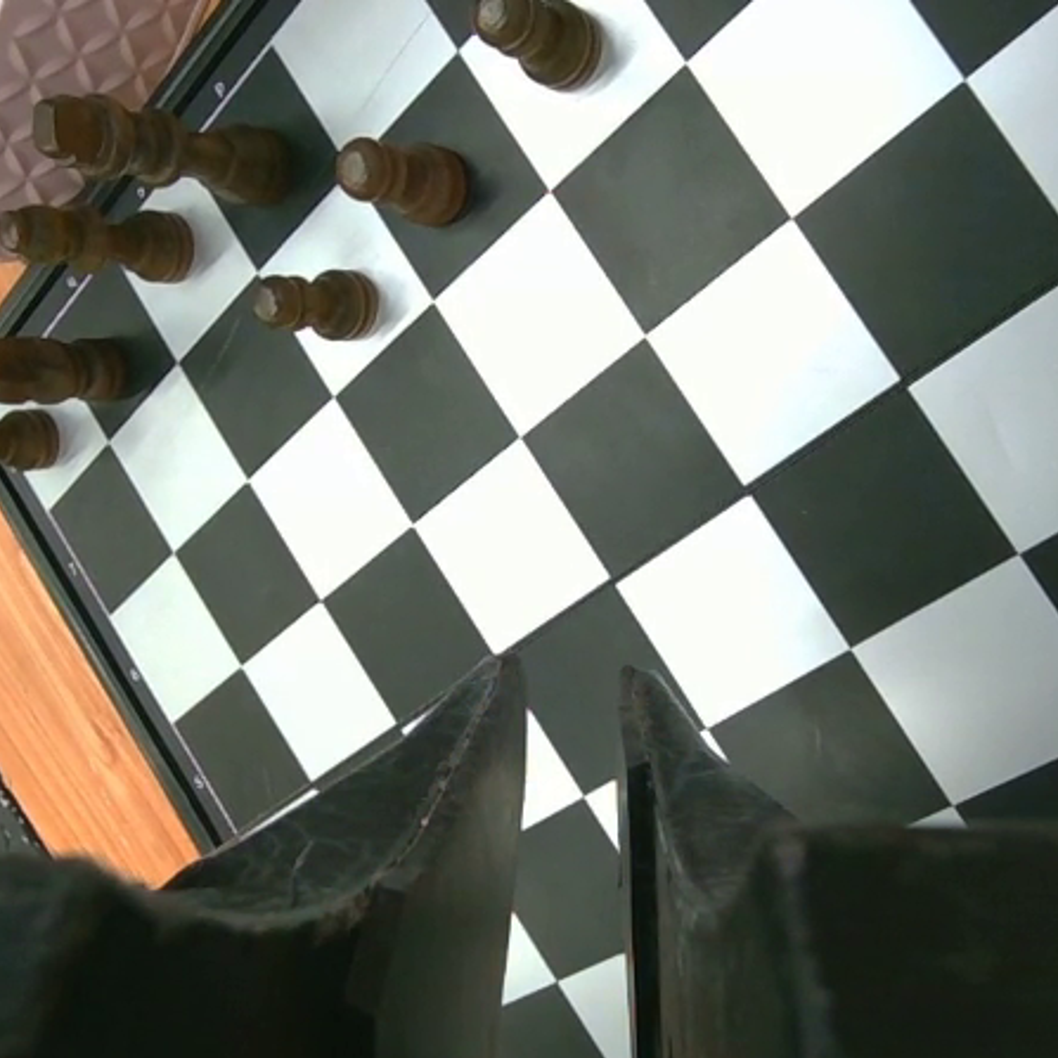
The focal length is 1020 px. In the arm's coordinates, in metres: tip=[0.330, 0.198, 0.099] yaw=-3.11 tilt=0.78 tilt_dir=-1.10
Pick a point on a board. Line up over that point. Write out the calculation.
Board: pixel (976, 384)
Where the gripper would land: (702, 598)
Offset right in the image: about 0.050 m
Offset up in the image: about 0.042 m
Image right, in the arm's axes = (cos(yaw), sin(yaw)) = (cos(-3.11), sin(-3.11)) = (-1.000, -0.032)
Image up, in the arm's axes = (-sin(yaw), cos(yaw)) = (0.032, -1.000)
Move = offset right * image right + offset up * image up = 0.050 * (-1.000, -0.032) + 0.042 * (0.032, -1.000) = (-0.049, -0.044) m
New position = tip + move = (0.330, 0.198) + (-0.049, -0.044) = (0.281, 0.154) m
Distance to move = sqrt((-0.049)^2 + (-0.044)^2) = 0.066 m
Lined up before moving (within 0.02 m)? 0.066 >= 0.02, so no
